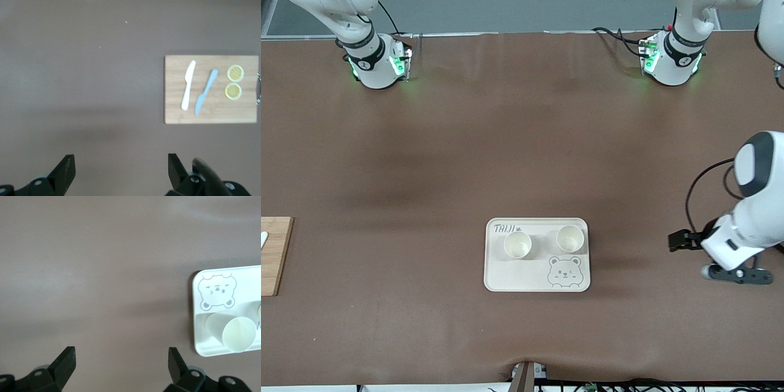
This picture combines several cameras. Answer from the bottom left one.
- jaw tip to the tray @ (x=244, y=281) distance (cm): 39.0
